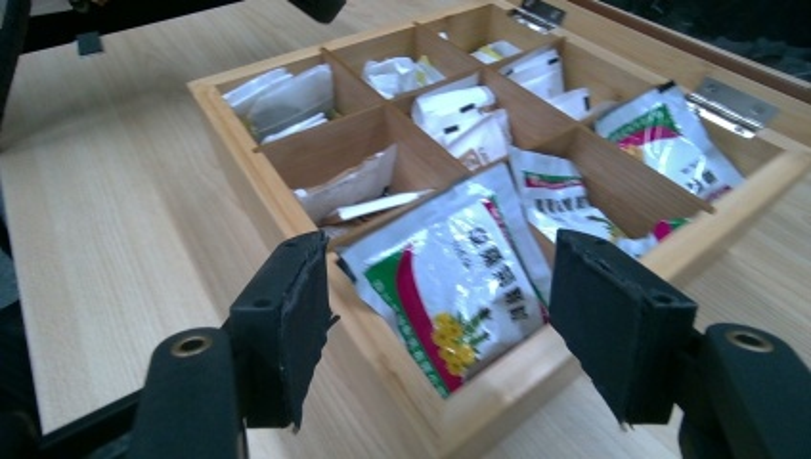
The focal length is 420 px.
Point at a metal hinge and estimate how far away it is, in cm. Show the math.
Pixel: (722, 104)
Endpoints: (722, 125), (738, 90)
Apparent span = √((738 − 722)² + (125 − 90)²) = 38 px
True span ≈ 2.0 cm
Depth = focal length × true span ÷ apparent span = 420 × 2.0 ÷ 38 = 22.1 cm
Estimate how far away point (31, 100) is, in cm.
34.9
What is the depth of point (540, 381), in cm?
12.5
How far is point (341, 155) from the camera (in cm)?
21.9
